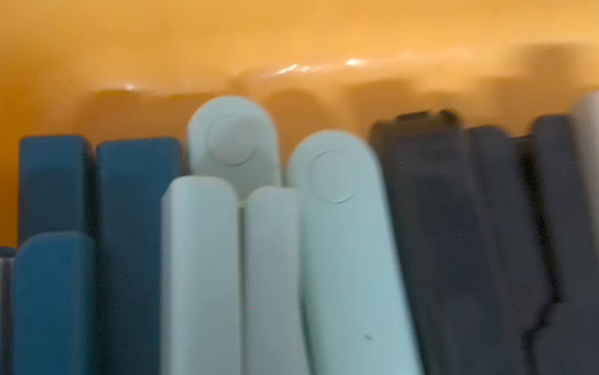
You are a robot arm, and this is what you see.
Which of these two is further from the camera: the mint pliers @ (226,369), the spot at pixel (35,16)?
spot at pixel (35,16)
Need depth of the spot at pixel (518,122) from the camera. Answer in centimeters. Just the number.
19.8
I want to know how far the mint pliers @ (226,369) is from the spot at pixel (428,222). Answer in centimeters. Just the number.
7.6
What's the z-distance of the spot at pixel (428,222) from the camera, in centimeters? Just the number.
15.3
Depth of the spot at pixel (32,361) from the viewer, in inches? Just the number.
4.3
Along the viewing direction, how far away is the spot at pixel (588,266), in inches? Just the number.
6.3
